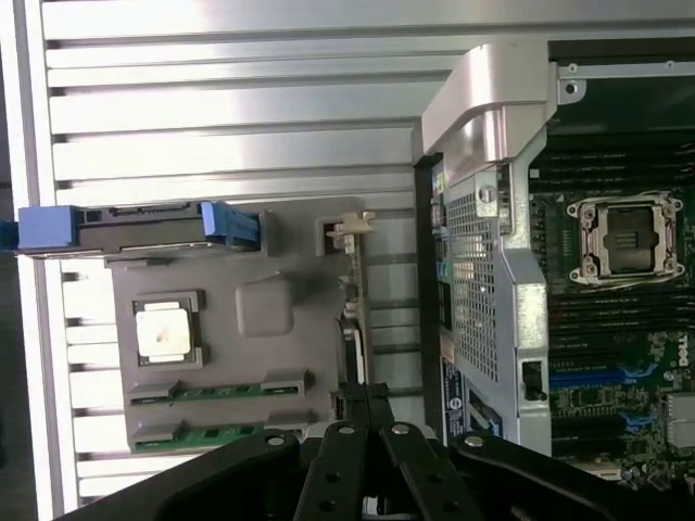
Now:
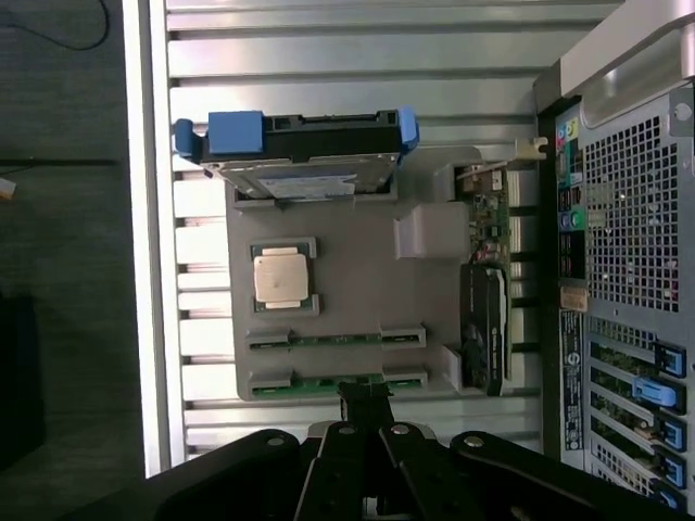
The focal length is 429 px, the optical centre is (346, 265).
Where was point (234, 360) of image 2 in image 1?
[123, 412]
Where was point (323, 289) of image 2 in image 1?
[208, 341]
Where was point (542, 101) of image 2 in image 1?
[416, 153]
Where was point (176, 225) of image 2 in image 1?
[63, 279]
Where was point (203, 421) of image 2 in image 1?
[96, 472]
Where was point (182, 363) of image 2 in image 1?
[74, 415]
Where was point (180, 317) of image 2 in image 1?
[71, 370]
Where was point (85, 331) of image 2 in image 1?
hidden
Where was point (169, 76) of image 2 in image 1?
[53, 133]
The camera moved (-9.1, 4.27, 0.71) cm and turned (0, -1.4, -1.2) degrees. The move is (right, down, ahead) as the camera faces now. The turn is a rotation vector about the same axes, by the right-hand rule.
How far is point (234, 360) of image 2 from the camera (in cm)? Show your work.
Same point in image 1: (123, 412)
Lens distortion: small
Corrected for the turn = (123, 412) rotated by (0, 1.4, 1.2) degrees = (133, 406)
Shift in x = 133 - 234 = -101 px
Pixels from centre = 133 - 346 = -213 px
Depth = (focal length · move right - pixels from centre · move ahead) / shift = (429 · (-9.1) - (-213) · 0.71) / (-101) = (-3903.9 - (-151.23)) / (-101) = -3752.67 / (-101) = 37.2 cm
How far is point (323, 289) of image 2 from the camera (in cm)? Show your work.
Same point in image 1: (208, 341)
Lens distortion: small
Corrected for the turn = (208, 341) rotated by (0, 1.4, 1.2) degrees = (218, 338)
Shift in x = 218 - 323 = -105 px
Pixels from centre = 218 - 346 = -128 px
Depth = (focal length · move right - pixels from centre · move ahead) / shift = (429 · (-9.1) - (-128) · 0.71) / (-105) = (-3903.9 - (-90.88)) / (-105) = -3813.02 / (-105) = 36.3 cm
